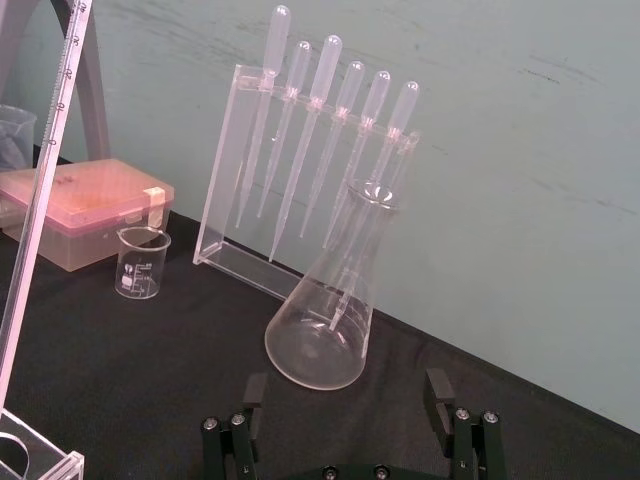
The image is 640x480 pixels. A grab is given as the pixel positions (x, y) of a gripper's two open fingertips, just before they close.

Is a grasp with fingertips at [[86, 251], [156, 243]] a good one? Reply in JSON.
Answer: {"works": false, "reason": "slips"}

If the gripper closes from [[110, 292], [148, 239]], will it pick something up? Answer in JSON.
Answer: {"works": true}

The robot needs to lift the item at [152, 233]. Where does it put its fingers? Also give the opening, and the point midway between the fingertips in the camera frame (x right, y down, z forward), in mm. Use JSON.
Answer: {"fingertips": [[99, 263], [178, 270]], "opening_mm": 61, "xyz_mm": [-153, 17, 327]}

